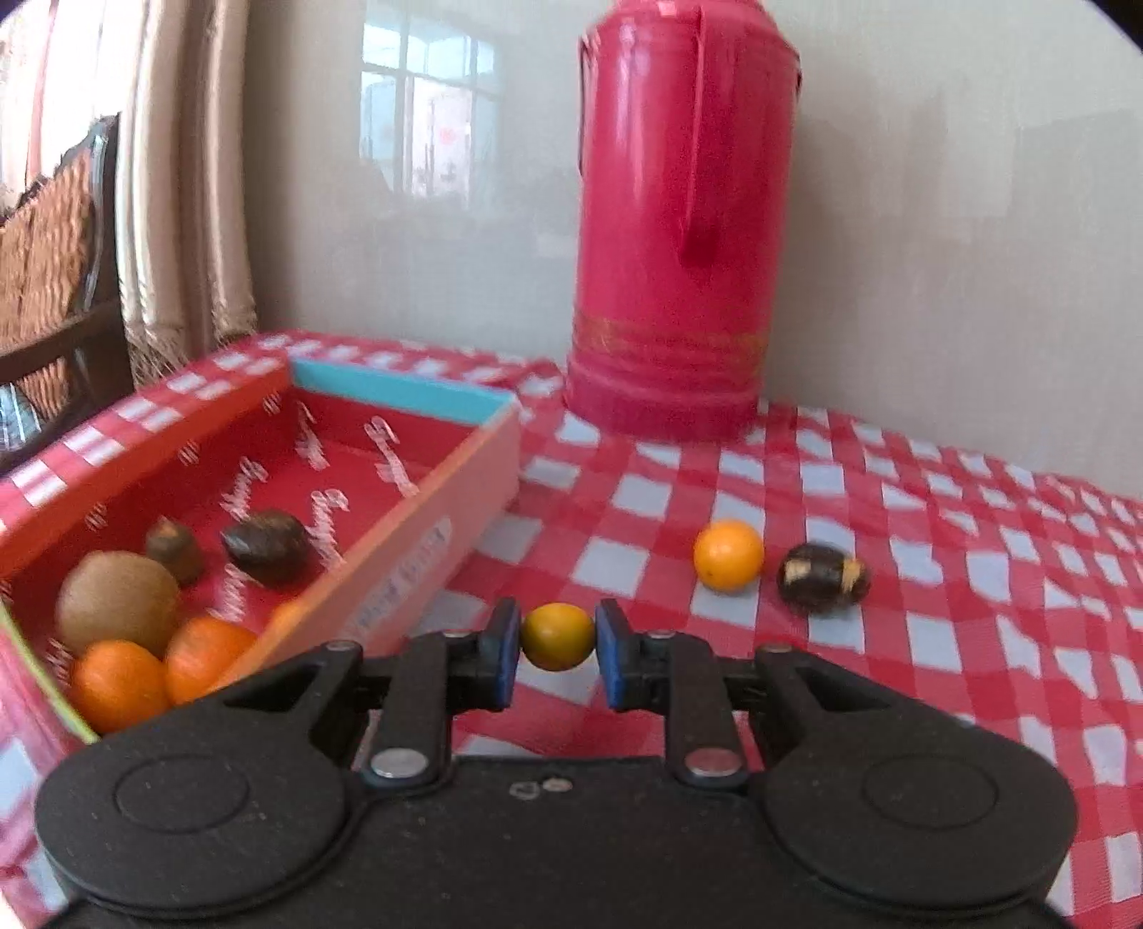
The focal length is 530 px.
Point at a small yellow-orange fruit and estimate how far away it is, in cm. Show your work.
Position in the image: (556, 633)
Endpoints: (558, 602), (558, 672)
Apparent span = 672 - 602 = 70 px
Physical span ≈ 1.7 cm
Depth = focal length * physical span / apparent span = 530 * 1.7 / 70 = 12.9 cm
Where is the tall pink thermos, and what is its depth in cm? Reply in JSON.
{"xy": [678, 234], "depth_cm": 28.6}
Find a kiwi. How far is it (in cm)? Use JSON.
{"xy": [118, 603], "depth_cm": 14.8}
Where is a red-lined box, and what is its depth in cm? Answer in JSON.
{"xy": [429, 564], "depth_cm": 21.0}
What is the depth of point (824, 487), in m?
0.313
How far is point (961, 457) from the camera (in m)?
0.374
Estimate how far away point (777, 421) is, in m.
0.399
